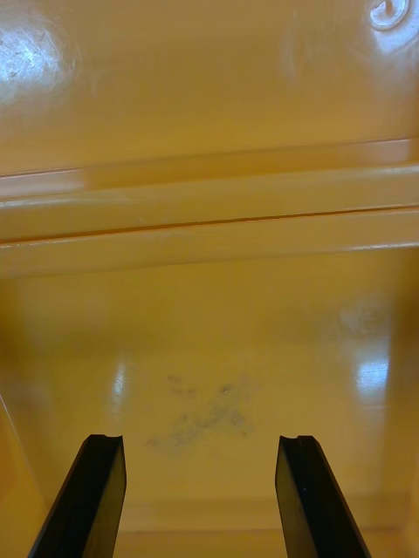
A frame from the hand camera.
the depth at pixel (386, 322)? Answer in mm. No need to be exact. Around 211 mm.
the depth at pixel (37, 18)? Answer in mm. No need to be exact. Around 156 mm.
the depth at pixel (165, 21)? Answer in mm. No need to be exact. Around 155 mm.
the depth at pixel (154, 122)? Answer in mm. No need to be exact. Around 171 mm.
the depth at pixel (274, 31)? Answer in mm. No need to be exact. Around 155 mm.
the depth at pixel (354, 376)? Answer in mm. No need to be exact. Around 228 mm.
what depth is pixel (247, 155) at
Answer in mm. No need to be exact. Around 173 mm.
